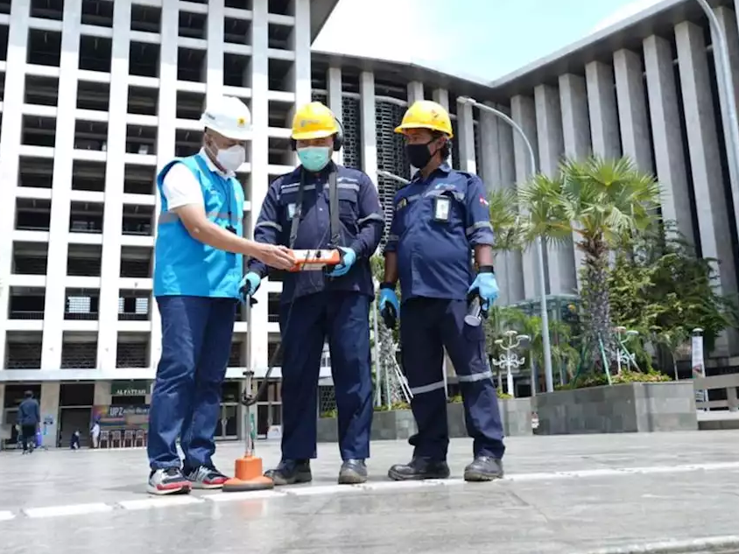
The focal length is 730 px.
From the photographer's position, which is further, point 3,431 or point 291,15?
point 291,15

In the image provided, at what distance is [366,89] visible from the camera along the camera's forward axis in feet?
184

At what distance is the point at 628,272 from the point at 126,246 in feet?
98.1

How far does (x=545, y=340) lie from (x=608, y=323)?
475cm

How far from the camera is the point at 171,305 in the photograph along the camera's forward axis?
406cm

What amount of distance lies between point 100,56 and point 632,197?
139 ft

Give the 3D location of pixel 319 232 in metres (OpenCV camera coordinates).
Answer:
(-0.29, -0.26, 4.32)

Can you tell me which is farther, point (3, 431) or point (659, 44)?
point (659, 44)

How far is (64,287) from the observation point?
41.9 m

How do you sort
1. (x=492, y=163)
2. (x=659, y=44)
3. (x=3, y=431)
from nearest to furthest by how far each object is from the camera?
(x=3, y=431) < (x=659, y=44) < (x=492, y=163)

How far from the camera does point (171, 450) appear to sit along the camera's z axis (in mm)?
3862

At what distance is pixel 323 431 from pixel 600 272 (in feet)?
35.3

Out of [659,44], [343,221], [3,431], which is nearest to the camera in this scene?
[343,221]

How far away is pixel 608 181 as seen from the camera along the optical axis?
1673cm

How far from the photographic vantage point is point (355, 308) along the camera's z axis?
430cm

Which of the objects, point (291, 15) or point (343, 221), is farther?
point (291, 15)

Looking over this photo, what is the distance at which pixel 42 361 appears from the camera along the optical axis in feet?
134

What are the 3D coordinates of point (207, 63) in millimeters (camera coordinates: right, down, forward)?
(-10445, -13773, 47715)

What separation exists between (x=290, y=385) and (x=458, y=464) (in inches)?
72.1

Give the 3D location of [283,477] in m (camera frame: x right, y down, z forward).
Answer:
(-0.48, 1.11, 4.07)

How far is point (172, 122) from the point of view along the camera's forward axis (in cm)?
4567

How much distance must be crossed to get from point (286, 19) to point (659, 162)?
2719 centimetres

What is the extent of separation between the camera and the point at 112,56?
4624 centimetres
